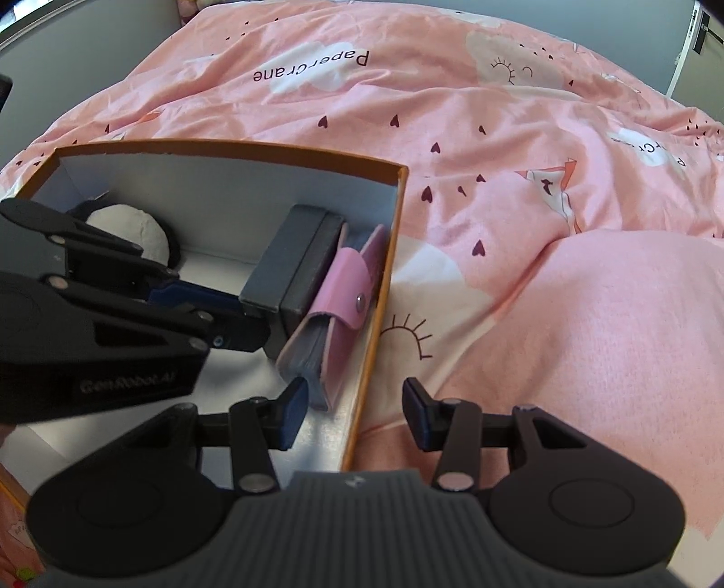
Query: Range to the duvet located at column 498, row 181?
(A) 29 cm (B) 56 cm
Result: A
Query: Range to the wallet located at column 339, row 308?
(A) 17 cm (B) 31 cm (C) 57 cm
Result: A
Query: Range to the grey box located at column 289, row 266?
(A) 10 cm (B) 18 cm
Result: B
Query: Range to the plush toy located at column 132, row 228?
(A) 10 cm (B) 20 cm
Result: B
